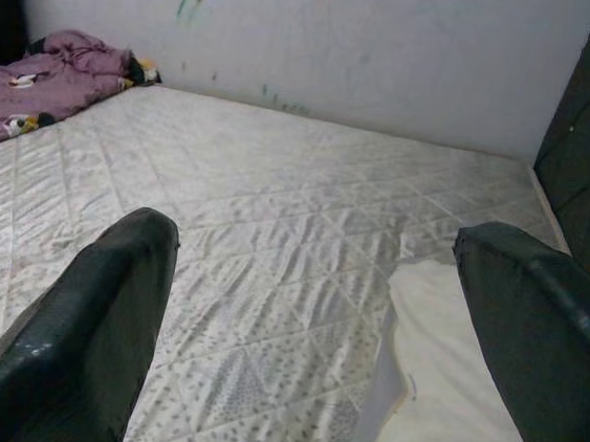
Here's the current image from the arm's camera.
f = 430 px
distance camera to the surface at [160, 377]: 51.0 cm
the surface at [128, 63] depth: 137.4 cm
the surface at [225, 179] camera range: 94.3 cm
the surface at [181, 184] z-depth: 90.4 cm
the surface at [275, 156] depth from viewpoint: 107.2 cm
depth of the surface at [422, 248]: 80.3 cm
